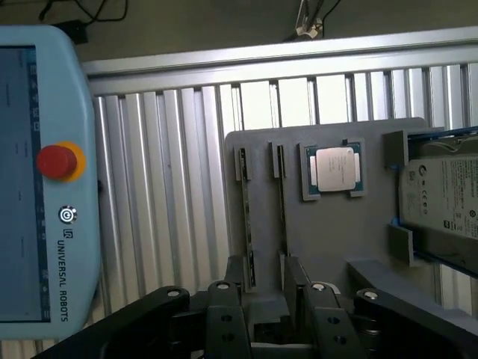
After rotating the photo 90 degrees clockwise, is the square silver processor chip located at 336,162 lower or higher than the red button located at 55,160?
lower

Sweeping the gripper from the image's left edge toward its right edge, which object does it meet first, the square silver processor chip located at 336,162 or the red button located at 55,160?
the red button

